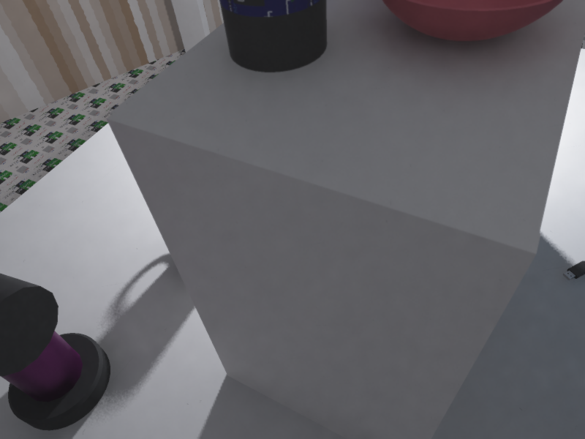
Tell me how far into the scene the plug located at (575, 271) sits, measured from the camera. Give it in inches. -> 26.9
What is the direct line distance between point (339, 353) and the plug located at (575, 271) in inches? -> 19.7
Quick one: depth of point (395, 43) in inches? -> 13.1
